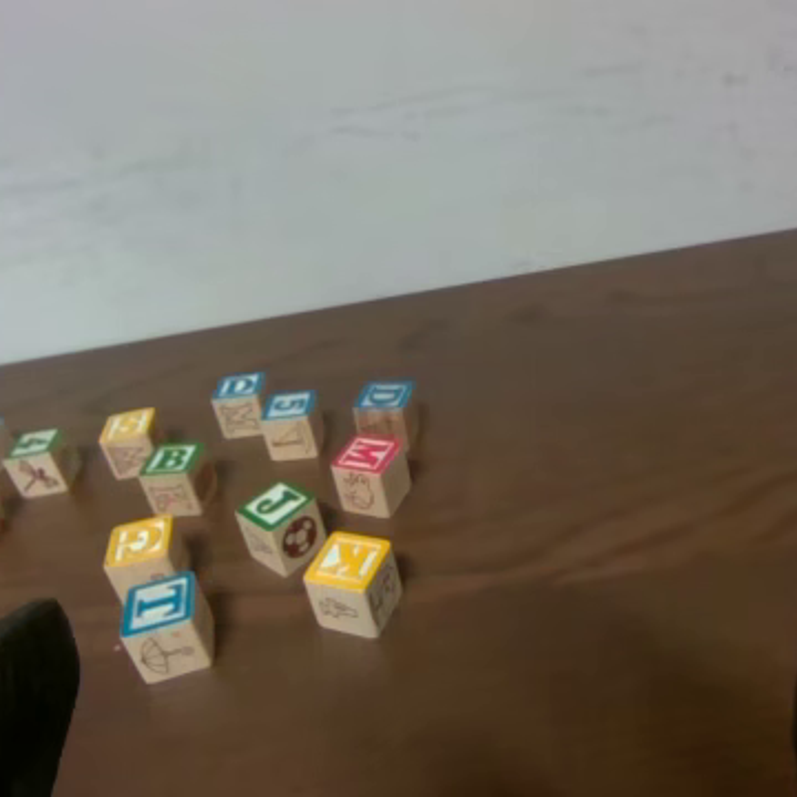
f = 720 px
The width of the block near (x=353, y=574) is 4.3 cm.
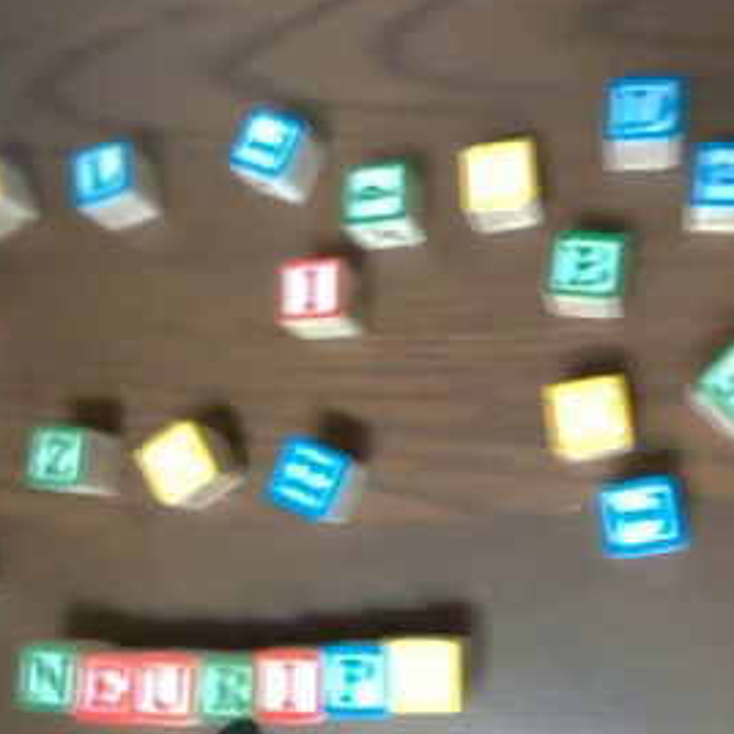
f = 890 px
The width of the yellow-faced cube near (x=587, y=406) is 3.5 cm.
